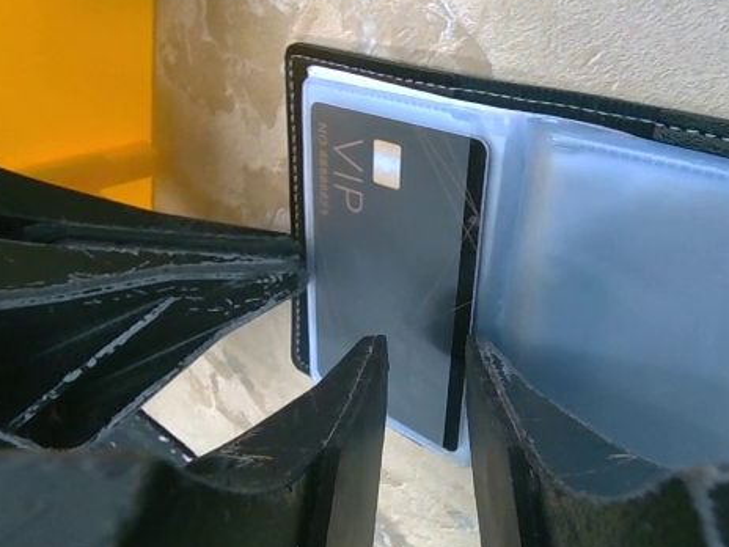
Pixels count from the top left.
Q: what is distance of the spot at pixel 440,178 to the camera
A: Close to 14.0cm.
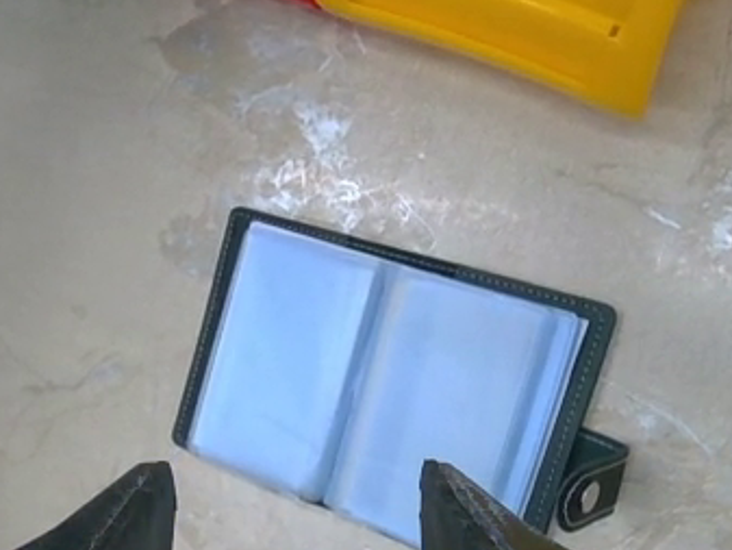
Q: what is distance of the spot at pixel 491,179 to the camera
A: Close to 31.1cm.
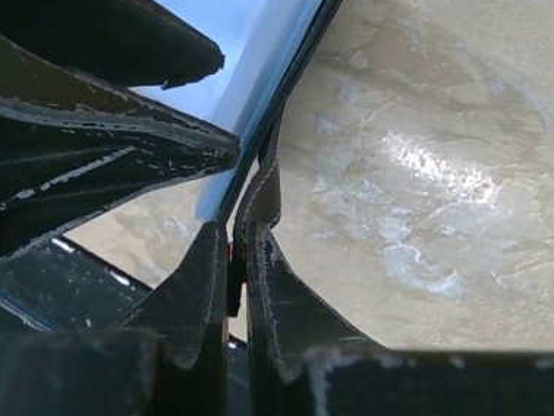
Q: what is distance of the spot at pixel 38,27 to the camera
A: Close to 14.9cm.
